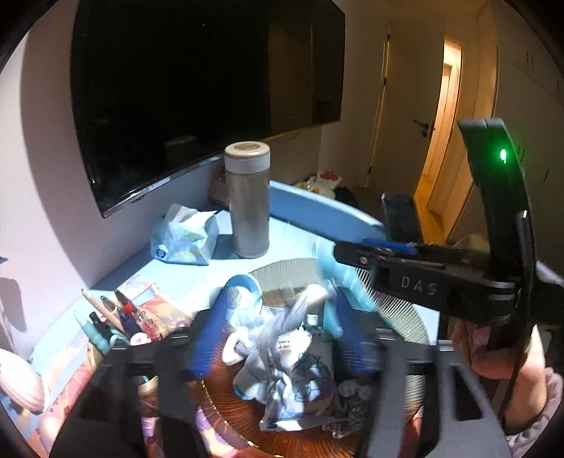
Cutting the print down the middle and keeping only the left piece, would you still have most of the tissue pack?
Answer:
Yes.
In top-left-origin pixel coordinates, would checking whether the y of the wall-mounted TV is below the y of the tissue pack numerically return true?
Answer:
Yes.
